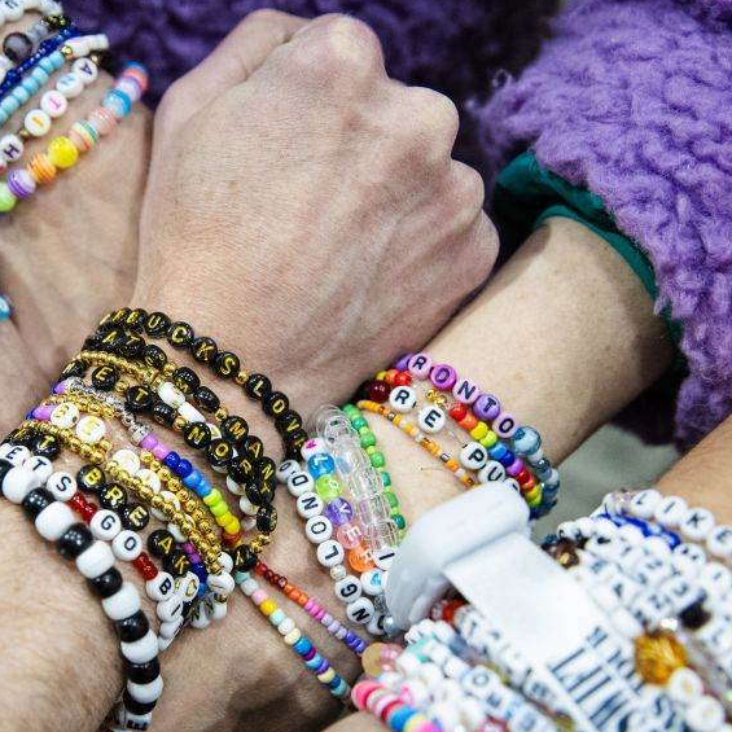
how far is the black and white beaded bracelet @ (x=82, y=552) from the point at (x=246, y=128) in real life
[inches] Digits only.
4.2
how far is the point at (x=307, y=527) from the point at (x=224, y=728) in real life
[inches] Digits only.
1.9
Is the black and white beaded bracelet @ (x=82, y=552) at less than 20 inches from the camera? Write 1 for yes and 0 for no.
1
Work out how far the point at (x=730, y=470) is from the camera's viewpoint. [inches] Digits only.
11.5
